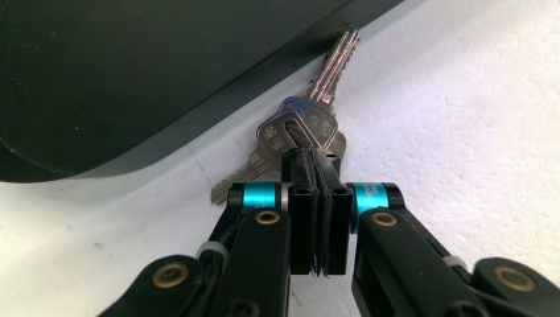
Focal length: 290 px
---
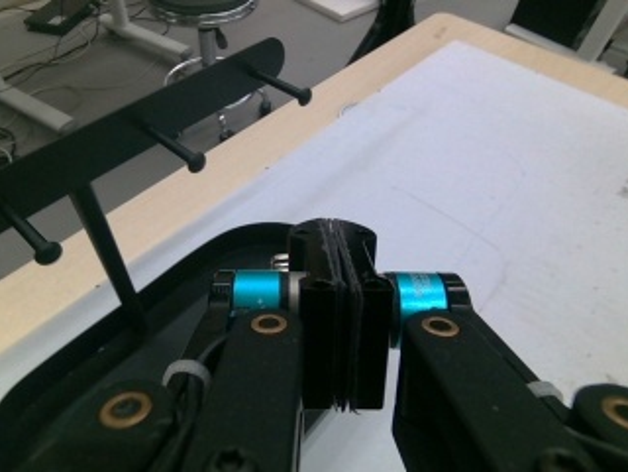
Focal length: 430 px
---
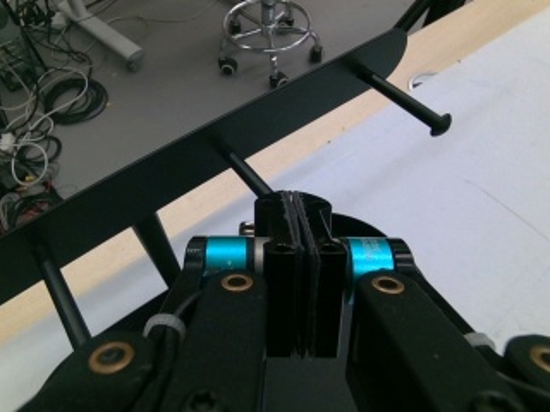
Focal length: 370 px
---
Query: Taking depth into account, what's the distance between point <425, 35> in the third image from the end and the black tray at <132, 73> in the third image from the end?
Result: Roughly 4.9 inches in a straight line.
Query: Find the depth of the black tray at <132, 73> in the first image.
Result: 5.0 inches or so.
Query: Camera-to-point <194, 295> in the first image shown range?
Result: It's roughly 2.0 inches from the lens.
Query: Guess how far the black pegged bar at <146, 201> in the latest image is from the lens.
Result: 4.8 inches from the camera.
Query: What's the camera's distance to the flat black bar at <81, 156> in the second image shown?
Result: It's roughly 6.7 inches from the lens.
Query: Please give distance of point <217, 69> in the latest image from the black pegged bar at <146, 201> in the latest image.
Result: About 56.6 inches apart.
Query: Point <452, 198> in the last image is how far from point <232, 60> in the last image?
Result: approx 48.4 inches
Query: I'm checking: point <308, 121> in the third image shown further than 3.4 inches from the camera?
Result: yes
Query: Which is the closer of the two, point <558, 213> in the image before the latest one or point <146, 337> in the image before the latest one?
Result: Point <146, 337> in the image before the latest one sits closer.
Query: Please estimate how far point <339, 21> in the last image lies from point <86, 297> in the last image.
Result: That's roughly 65.1 inches.
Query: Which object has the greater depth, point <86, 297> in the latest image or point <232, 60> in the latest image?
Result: I'd go with point <232, 60> in the latest image.
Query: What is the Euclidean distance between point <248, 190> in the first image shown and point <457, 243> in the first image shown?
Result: Straight line: 3.4 inches.
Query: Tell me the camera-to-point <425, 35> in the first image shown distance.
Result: The camera is 4.5 inches from point <425, 35> in the first image shown.
